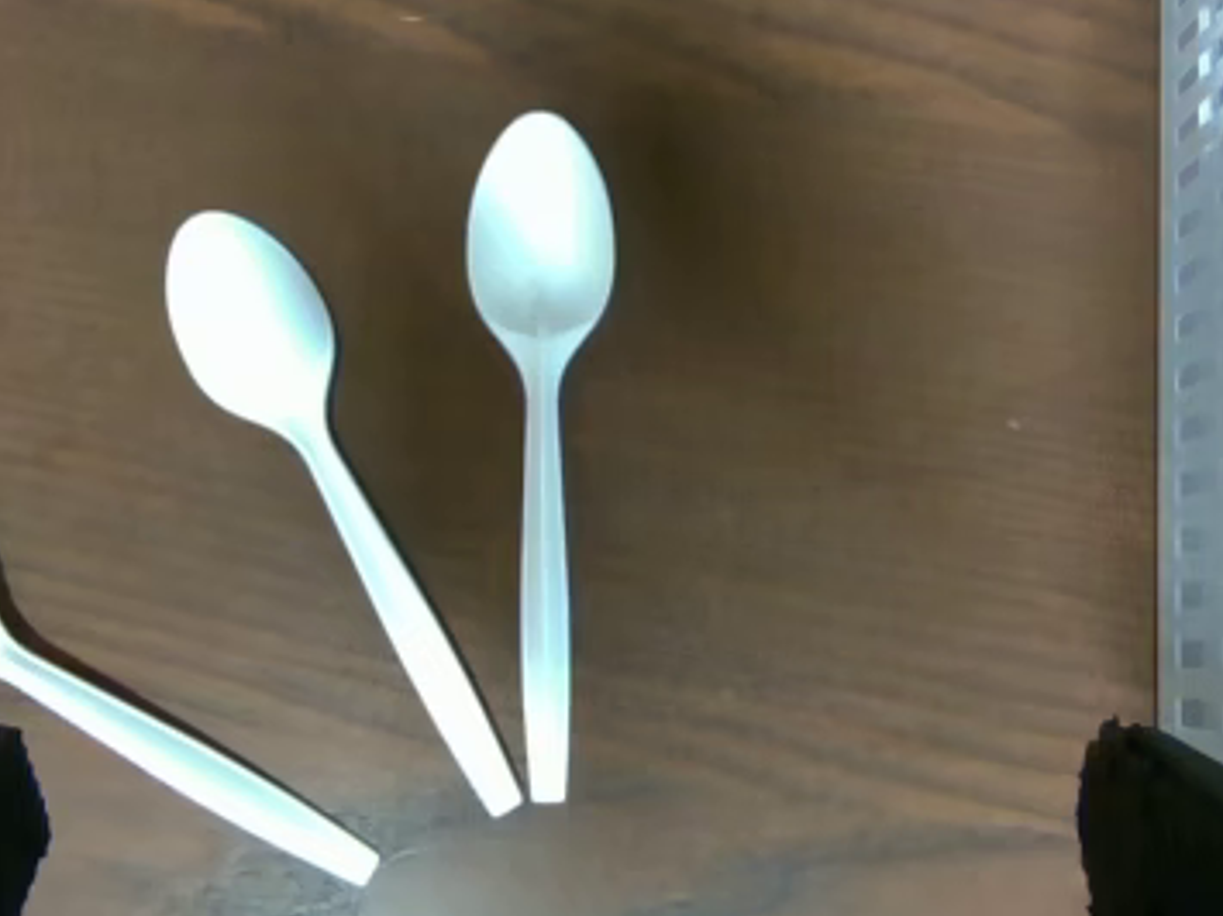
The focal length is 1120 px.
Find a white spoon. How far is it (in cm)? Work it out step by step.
Position in the image: (542, 218)
Edges: (540, 115), (540, 800)
Apparent span = 800 - 115 = 685 px
Actual span ≈ 16.9 cm
Distance = focal length * actual span / apparent span = 1120 * 16.9 / 685 = 27.6 cm
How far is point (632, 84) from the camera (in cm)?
30.5
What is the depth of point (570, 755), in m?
0.265
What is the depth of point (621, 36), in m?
0.308
